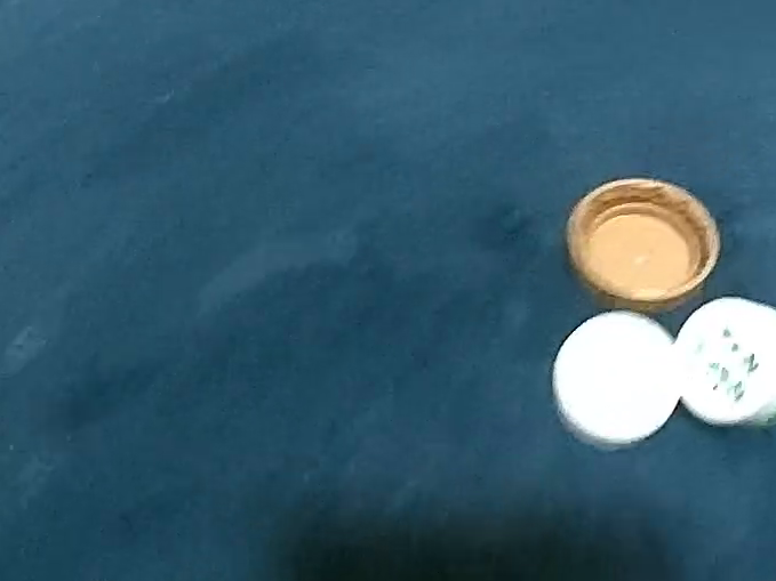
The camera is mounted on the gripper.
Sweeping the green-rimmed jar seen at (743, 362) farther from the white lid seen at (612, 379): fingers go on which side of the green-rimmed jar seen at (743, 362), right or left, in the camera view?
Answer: left
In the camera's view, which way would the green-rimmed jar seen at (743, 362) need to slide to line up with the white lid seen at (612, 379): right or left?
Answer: left
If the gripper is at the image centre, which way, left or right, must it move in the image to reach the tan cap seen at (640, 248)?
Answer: right
